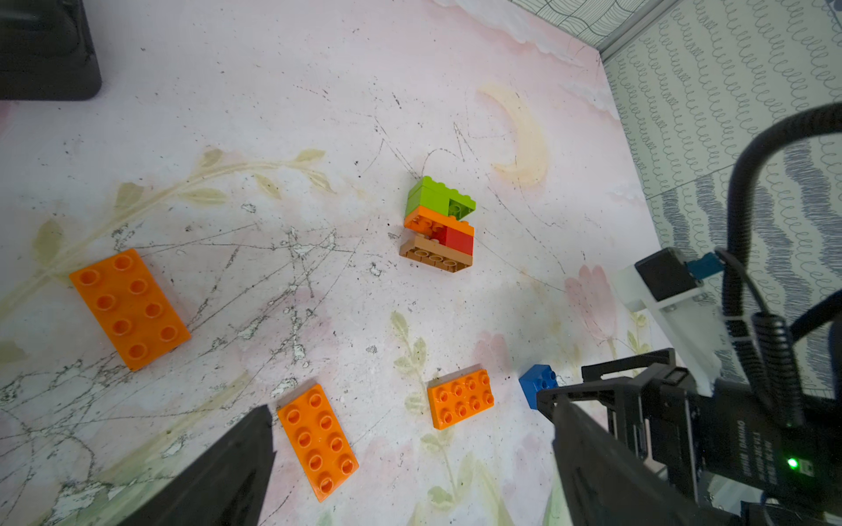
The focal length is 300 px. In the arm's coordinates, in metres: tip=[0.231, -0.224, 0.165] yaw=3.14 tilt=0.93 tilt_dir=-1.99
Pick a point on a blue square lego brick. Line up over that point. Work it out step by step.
Blue square lego brick: pixel (536, 380)
Where the gripper would land: (321, 395)
Error right in the image: about 0.215 m
Error up in the image: about 0.006 m
Image right, in the arm's axes = (cos(yaw), sin(yaw)) = (cos(3.14), sin(3.14)) = (-1.000, 0.002)
Image up, in the arm's axes = (-sin(yaw), cos(yaw)) = (-0.002, -1.000)
Move = error right * image right + error up * image up = 0.215 * (-1.000, 0.002) + 0.006 * (-0.002, -1.000) = (-0.215, -0.006) m
Goal = tip + move = (0.231, -0.224) + (-0.215, -0.006) = (0.016, -0.230) m
Length of the move = sqrt((-0.215)^2 + (-0.006)^2) = 0.215 m
Lined up before moving (within 0.02 m)? 0.215 >= 0.02, so no
